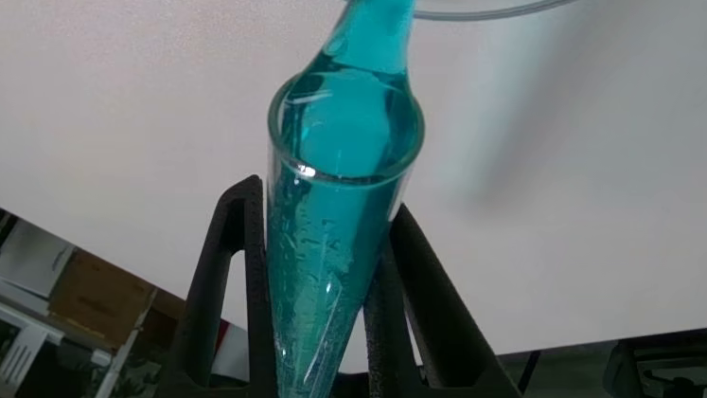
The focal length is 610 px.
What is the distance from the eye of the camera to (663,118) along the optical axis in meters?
0.178

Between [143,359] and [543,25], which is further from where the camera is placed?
[143,359]

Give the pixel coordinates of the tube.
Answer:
(336, 196)

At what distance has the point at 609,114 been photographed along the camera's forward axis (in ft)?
0.597

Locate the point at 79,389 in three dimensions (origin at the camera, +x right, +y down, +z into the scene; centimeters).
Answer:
(-126.3, 88.3, 263.6)

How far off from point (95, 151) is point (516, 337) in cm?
23.9

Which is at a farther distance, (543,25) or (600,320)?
(600,320)

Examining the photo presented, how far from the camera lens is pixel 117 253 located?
423mm

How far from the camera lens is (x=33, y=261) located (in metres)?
2.440

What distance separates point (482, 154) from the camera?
0.212 metres

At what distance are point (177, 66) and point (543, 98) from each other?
125 mm

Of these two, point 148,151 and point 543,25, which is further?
point 148,151

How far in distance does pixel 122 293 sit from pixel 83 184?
85.43 inches

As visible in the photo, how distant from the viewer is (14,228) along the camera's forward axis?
247.8 cm

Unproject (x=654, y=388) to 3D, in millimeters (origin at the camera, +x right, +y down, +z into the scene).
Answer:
(150, 96, 329)

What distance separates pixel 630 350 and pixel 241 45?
0.782 feet

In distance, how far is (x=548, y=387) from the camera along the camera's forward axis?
2.541 meters

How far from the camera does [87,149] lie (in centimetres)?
29.8
